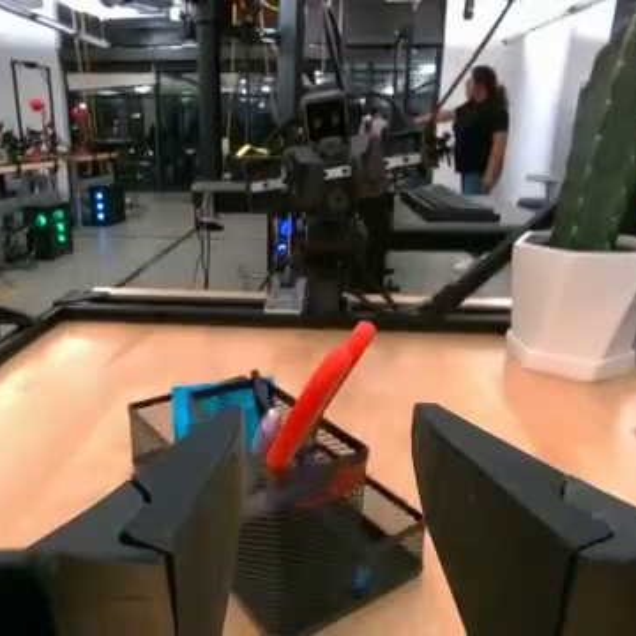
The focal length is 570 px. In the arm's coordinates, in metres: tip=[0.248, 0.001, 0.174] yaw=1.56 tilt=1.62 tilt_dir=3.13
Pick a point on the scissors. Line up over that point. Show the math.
Scissors: pixel (311, 401)
Where the gripper would land: below the image
Offset right in the image ≈ 0.006 m
Offset up in the image ≈ 0.120 m
Image right, in the arm's axes = (cos(yaw), sin(yaw)) = (cos(1.56), sin(1.56)) = (0.011, 1.000)
Image up, in the arm's axes = (-sin(yaw), cos(yaw)) = (-1.000, 0.011)
Move = offset right × image right + offset up × image up = 0.006 × (0.011, 1.000) + 0.120 × (-1.000, 0.011) = (-0.120, 0.007) m
Target = tip + move = (0.248, 0.001) + (-0.120, 0.007) = (0.128, 0.008) m
Length of the move = √((-0.120)² + 0.007²) = 0.120 m
Lined up before moving (within 0.02 m)? 0.120 ≥ 0.02, so no
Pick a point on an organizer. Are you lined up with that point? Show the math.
Organizer: pixel (294, 520)
Where the gripper would land: below the image
Offset right in the image ≈ 0.001 m
Offset up in the image ≈ 0.129 m
Image right, in the arm's axes = (cos(yaw), sin(yaw)) = (cos(1.56), sin(1.56)) = (0.011, 1.000)
Image up, in the arm's axes = (-sin(yaw), cos(yaw)) = (-1.000, 0.011)
Move = offset right × image right + offset up × image up = 0.001 × (0.011, 1.000) + 0.129 × (-1.000, 0.011) = (-0.129, 0.002) m
Target = tip + move = (0.248, 0.001) + (-0.129, 0.002) = (0.119, 0.003) m
Length of the move = √((-0.129)² + 0.002²) = 0.129 m
Lined up (within 0.02 m)? 0.129 ≥ 0.02, so no
